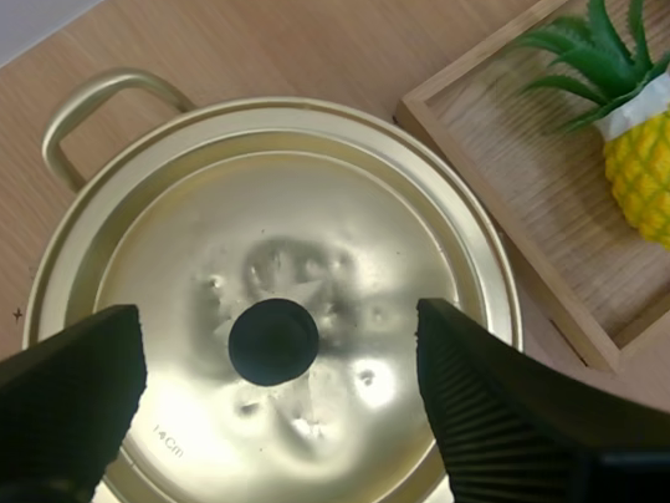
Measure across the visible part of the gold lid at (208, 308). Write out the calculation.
Real size ≈ 17.0 cm
Edges: (29, 308), (518, 308)
Size in pixels = 518 - 29 = 489 px
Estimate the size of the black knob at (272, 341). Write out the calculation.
Real size ≈ 2.9 cm
Edges: (229, 356), (316, 327)
Size in pixels = sqrt((316 - 229)^2 + (356 - 327)^2) = 92 px
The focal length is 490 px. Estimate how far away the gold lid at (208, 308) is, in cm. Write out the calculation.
Distance = focal length * real size / size in pixels = 490 * 17.0 / 489 = 17.0 cm
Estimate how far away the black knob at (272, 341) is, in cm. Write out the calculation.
Distance = focal length * real size / size in pixels = 490 * 2.9 / 92 = 15.4 cm
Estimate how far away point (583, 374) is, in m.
0.239
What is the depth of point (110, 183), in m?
0.171
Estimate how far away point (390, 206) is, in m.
0.178
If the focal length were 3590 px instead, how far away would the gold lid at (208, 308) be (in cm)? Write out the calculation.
Distance = focal length * real size / size in pixels = 3590 * 17.0 / 489 = 124.8 cm
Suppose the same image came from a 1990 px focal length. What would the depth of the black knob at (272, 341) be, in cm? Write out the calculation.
Distance = focal length * real size / size in pixels = 1990 * 2.9 / 92 = 62.7 cm
